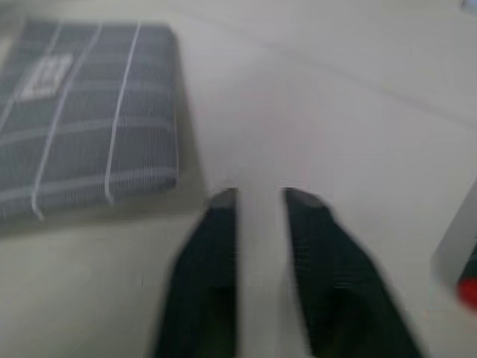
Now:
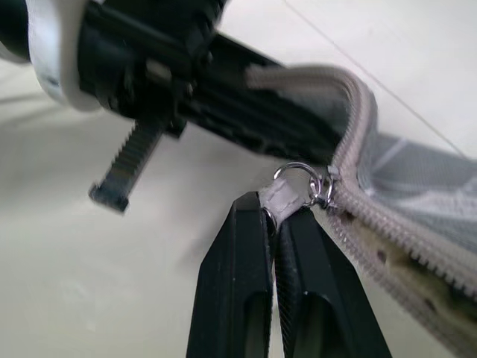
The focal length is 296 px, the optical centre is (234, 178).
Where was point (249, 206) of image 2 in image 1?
on the gripper
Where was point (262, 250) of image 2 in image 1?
on the gripper
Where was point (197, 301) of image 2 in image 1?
on the gripper
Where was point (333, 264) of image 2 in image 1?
on the gripper
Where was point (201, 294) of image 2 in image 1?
on the gripper
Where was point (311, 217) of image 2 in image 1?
on the gripper
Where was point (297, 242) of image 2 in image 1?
on the gripper
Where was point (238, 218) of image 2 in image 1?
on the gripper
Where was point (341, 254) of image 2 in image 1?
on the gripper
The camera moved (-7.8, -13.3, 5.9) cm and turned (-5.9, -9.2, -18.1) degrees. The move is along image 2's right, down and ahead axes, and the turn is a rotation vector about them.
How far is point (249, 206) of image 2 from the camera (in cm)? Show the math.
Same point in image 1: it moves with the camera, so can't triangulate
Depth: about 7.7 cm
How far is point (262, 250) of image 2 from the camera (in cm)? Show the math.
Same point in image 1: it moves with the camera, so can't triangulate
Depth: about 6.5 cm
